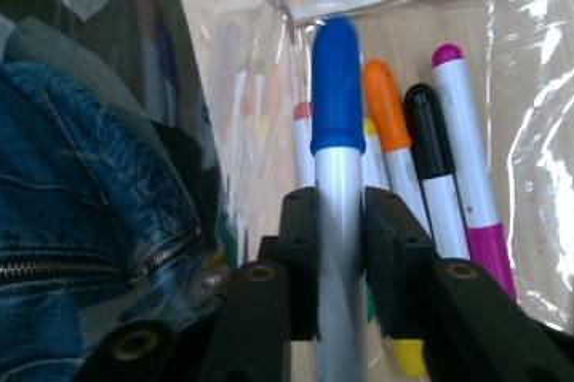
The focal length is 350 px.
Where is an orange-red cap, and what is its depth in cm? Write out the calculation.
Position in the image: (384, 104)
Edge pixels: (371, 59), (397, 149)
Size in the image = sqrt((397 - 371)^2 + (149 - 59)^2) = 94 px
Actual size: about 4.6 cm
Distance = focal length * actual size / size in the image = 350 * 4.6 / 94 = 17.1 cm
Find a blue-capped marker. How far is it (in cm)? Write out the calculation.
Position in the image: (336, 146)
Edge pixels: (319, 200), (361, 200)
Size in the image = 361 - 319 = 42 px
Actual size: about 1.3 cm
Distance = focal length * actual size / size in the image = 350 * 1.3 / 42 = 10.8 cm
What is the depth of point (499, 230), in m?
0.165
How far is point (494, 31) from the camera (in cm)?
17.4
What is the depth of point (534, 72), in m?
0.172
